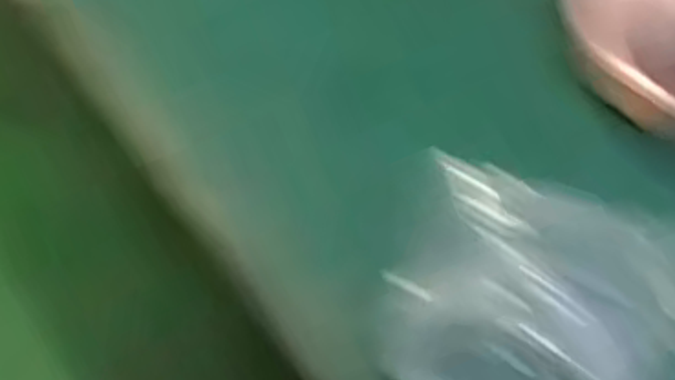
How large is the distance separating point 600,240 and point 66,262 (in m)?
0.917

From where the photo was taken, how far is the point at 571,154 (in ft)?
2.893

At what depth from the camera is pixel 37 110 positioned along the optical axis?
144.5cm

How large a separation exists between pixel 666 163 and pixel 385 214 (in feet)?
0.820

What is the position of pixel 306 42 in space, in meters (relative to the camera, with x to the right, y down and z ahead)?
(-0.027, -0.129, 0.936)

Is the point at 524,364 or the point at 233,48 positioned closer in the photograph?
the point at 524,364

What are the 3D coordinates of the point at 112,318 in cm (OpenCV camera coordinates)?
(-30.8, 17.7, 144.8)

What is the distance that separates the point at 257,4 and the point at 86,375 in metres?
0.714

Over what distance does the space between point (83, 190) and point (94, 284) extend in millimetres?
129

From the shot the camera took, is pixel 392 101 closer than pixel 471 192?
No

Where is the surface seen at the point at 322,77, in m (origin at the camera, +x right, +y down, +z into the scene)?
(-0.013, -0.099, 0.942)

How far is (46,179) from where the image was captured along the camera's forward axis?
146.1 centimetres

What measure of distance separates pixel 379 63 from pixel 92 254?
67.7cm

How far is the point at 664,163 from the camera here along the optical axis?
843 millimetres

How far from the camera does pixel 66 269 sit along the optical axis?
57.51 inches

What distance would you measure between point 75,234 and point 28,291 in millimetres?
107

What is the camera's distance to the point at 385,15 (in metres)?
0.913

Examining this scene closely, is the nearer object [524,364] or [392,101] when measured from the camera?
[524,364]

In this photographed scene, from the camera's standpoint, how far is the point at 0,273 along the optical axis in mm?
1473

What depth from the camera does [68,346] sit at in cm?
145.5

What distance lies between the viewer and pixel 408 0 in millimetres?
904
